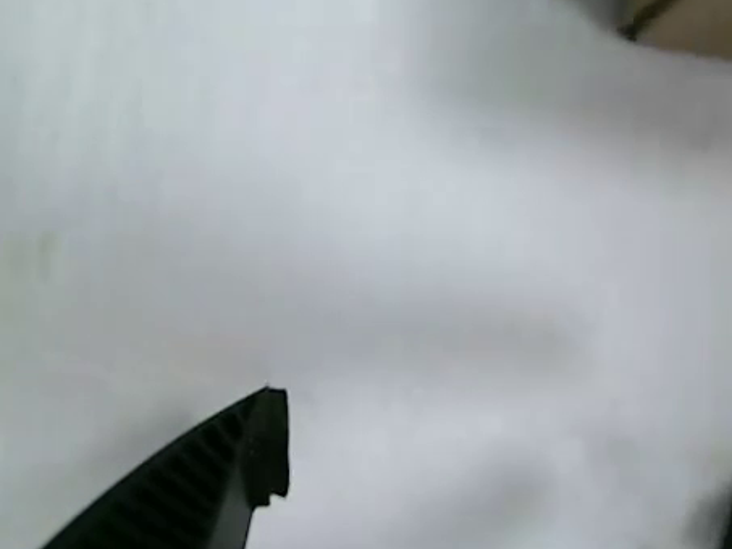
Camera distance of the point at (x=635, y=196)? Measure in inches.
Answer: 5.8
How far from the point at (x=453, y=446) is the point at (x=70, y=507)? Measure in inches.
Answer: 3.0
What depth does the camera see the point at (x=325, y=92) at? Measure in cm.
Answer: 14.5
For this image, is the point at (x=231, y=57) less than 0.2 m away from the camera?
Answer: yep
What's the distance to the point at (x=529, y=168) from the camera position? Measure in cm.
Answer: 14.7
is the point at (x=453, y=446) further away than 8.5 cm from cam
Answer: yep
